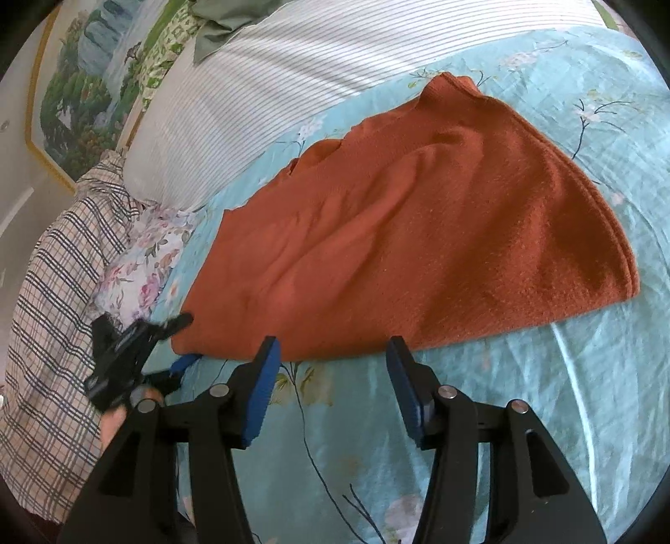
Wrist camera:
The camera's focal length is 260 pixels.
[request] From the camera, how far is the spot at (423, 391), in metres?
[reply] About 0.076 m.
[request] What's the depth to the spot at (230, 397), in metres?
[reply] About 0.071 m.
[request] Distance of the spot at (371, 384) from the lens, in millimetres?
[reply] About 134 mm.
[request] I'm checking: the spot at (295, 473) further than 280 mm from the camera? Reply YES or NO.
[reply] NO.
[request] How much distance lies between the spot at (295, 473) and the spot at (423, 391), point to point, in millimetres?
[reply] About 109 mm.
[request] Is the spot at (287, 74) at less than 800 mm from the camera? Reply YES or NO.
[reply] YES.
